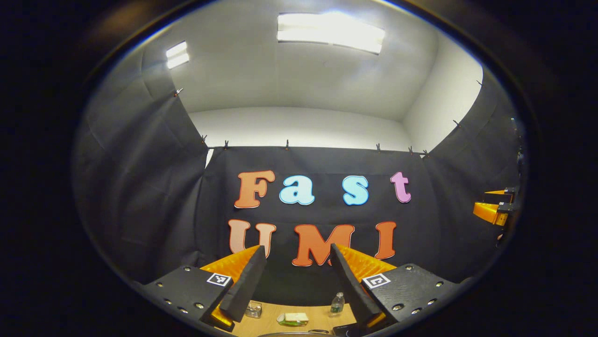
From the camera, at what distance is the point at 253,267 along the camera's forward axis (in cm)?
10.2

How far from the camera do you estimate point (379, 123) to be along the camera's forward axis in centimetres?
195.2

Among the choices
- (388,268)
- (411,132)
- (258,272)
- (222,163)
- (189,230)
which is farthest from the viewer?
(411,132)

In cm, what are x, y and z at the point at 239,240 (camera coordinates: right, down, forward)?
(-33.2, 44.8, 71.3)

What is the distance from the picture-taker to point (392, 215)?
0.712 metres

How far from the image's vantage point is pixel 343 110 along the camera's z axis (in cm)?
225.0

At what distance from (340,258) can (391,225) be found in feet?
2.613

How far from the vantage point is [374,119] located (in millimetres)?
2022

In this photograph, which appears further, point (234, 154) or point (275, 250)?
point (234, 154)

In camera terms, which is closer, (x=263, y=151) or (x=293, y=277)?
(x=293, y=277)

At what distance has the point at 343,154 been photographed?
104.6 centimetres

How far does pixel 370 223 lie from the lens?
740 millimetres

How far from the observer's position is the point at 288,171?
37.83 inches

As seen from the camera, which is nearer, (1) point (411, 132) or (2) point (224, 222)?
(2) point (224, 222)

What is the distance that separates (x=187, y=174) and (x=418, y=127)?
9.016ft

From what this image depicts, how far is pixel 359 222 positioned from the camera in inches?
30.16

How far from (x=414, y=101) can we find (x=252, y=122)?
2.507m

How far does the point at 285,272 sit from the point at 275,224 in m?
0.331

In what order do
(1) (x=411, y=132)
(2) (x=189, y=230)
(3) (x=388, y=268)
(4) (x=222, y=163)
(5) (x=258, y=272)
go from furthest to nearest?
1. (1) (x=411, y=132)
2. (4) (x=222, y=163)
3. (2) (x=189, y=230)
4. (5) (x=258, y=272)
5. (3) (x=388, y=268)

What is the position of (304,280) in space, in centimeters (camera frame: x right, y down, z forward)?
(3.5, 70.4, 63.4)

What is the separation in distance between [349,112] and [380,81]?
2.838 ft

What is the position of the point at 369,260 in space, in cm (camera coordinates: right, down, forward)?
(6.1, 8.8, 9.6)

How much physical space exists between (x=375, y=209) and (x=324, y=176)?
40.2 cm
